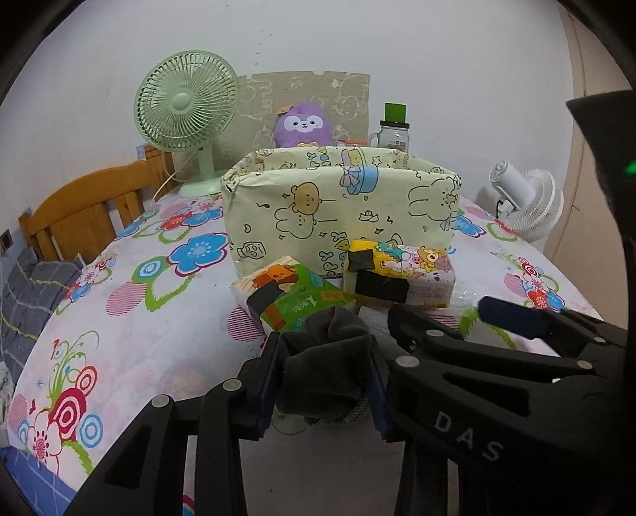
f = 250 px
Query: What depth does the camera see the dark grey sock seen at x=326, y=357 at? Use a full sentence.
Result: The depth of the dark grey sock seen at x=326, y=357 is 8.7 cm.
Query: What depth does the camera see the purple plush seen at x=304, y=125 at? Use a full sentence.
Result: The depth of the purple plush seen at x=304, y=125 is 48.1 cm.
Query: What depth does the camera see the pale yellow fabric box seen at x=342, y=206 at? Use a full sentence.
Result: The depth of the pale yellow fabric box seen at x=342, y=206 is 17.2 cm.
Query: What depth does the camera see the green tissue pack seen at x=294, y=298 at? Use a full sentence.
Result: The depth of the green tissue pack seen at x=294, y=298 is 14.7 cm.
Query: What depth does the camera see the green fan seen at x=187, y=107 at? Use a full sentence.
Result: The depth of the green fan seen at x=187, y=107 is 31.1 cm.
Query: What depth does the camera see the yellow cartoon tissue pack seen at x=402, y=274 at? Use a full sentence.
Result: The depth of the yellow cartoon tissue pack seen at x=402, y=274 is 14.1 cm.
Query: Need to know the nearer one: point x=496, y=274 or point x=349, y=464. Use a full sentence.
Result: When point x=496, y=274 and point x=349, y=464 are compared by distance to the camera, the closer is point x=349, y=464.
